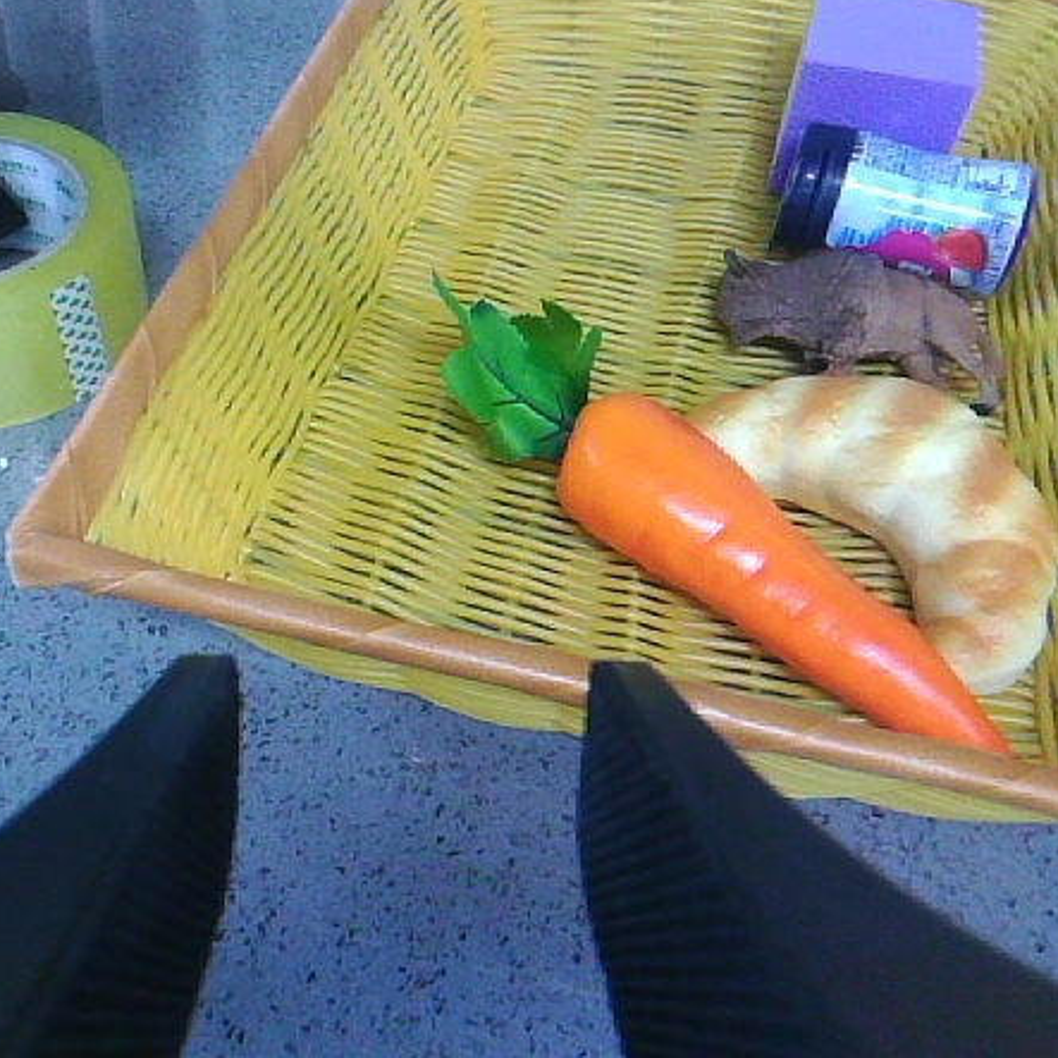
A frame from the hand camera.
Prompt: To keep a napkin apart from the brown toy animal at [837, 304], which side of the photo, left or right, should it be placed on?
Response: left

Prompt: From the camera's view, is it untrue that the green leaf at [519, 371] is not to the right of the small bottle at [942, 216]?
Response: no

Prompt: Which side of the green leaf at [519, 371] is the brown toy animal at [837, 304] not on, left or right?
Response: left

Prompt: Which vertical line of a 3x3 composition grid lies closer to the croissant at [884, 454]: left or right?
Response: right

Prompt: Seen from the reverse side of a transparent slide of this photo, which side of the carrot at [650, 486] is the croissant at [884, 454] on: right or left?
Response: left

